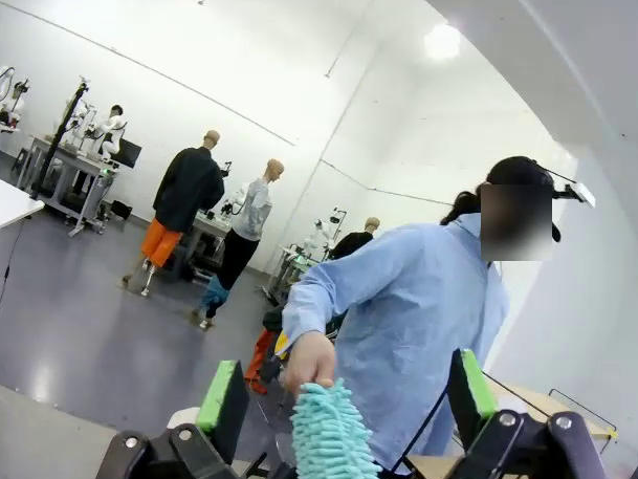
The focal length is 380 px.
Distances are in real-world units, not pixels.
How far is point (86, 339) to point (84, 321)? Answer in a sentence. The distance from point (86, 339) to point (84, 321) is 243 millimeters.
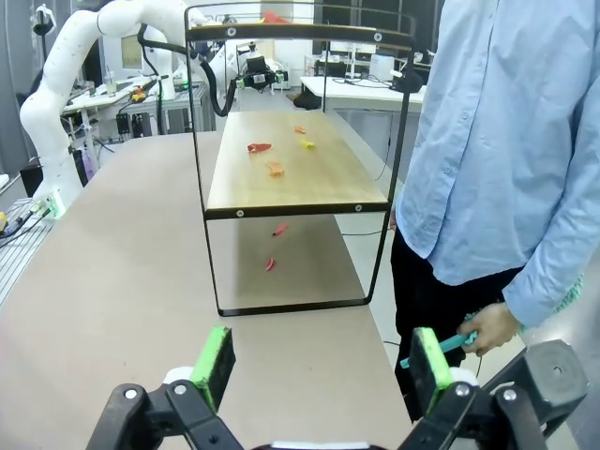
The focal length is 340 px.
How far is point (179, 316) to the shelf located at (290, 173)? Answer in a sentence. The distance from point (179, 316) to the shelf located at (290, 173) is 247 millimeters.
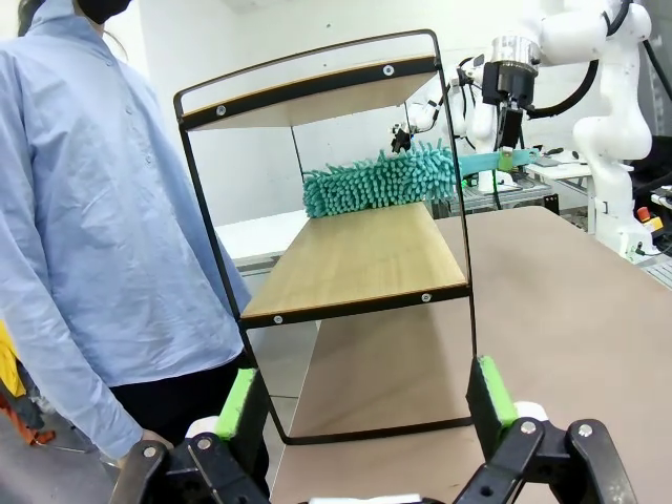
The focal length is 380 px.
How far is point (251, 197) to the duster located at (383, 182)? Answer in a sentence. The distance from point (251, 197) to the duster located at (383, 182) is 2475 millimeters.
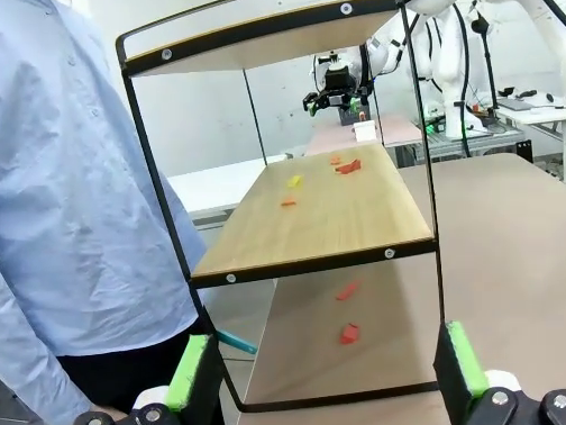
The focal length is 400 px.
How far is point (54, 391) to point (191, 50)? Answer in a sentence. The distance from point (54, 391) to point (191, 50) is 401 millimeters.
